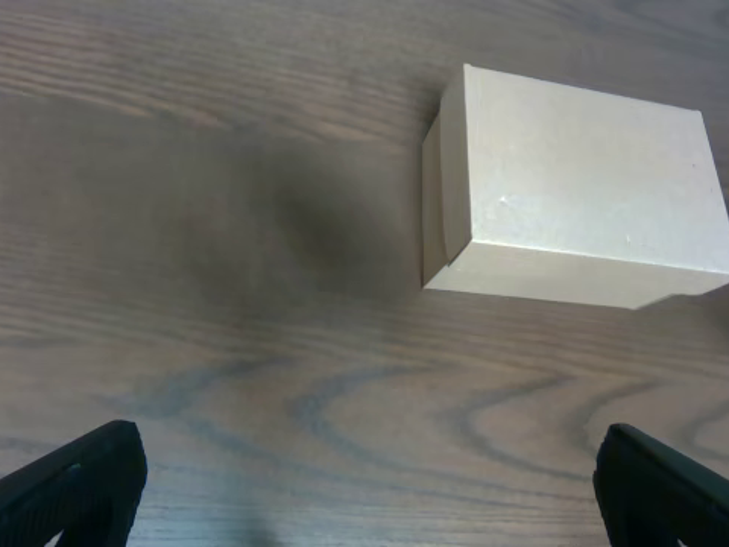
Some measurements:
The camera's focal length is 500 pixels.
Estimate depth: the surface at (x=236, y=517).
31.2 cm.

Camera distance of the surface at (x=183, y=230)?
36.6 cm.

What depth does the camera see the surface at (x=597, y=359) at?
40.1 cm.

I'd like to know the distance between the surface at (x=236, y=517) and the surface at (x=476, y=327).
21.7 cm.

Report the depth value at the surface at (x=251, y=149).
39.9 cm.

